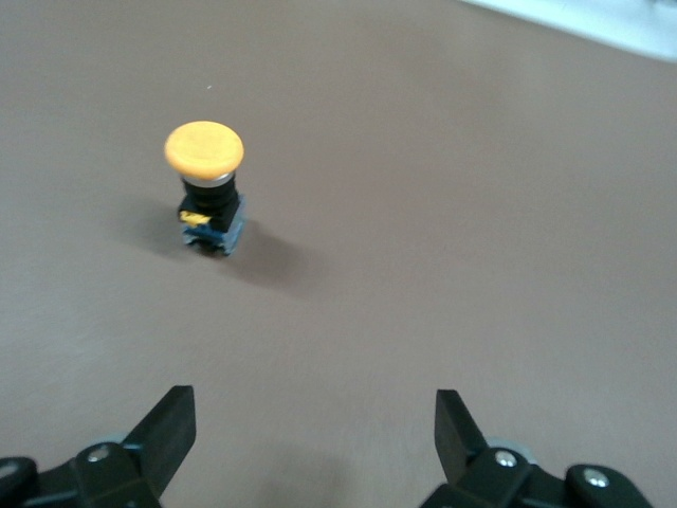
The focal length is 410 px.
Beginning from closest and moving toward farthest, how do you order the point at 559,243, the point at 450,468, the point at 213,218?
the point at 450,468
the point at 213,218
the point at 559,243

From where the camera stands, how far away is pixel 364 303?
0.259 metres

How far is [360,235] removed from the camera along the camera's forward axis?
286mm

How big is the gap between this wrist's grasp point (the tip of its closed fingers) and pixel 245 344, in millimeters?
83

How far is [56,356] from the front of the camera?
0.704 ft

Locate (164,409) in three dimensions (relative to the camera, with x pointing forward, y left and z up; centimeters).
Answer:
(13.1, 5.7, -4.8)

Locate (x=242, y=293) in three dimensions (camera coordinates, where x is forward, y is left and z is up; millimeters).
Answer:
(250, 60, -21)

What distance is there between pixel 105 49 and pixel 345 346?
1.064ft

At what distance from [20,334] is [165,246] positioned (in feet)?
0.288

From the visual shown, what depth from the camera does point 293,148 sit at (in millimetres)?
319

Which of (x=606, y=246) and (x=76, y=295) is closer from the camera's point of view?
(x=76, y=295)

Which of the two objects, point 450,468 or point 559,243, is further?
point 559,243

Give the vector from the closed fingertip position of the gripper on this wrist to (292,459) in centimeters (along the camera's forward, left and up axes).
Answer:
(4.2, 1.5, -4.0)

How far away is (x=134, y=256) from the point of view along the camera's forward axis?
251 mm

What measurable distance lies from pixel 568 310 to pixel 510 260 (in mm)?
51

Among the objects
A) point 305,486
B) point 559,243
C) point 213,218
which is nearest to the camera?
point 305,486

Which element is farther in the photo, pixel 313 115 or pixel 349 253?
pixel 313 115

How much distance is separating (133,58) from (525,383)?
15.38 inches

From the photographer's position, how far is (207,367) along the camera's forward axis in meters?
0.224

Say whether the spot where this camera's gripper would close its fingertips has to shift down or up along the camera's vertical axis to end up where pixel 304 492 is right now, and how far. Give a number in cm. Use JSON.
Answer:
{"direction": "down", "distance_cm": 5.3}

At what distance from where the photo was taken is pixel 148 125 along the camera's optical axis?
0.309 m

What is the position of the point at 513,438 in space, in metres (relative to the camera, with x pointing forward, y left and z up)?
(0.229, -0.096, -0.101)

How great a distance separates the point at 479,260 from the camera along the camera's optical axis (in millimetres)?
290

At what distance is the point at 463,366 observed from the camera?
9.71 inches

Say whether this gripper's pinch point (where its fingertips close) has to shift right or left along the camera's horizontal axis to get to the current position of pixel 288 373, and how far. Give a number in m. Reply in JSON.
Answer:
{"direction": "left", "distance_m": 0.020}

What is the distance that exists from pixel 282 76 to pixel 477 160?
18.5cm

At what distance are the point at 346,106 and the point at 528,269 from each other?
0.657 ft
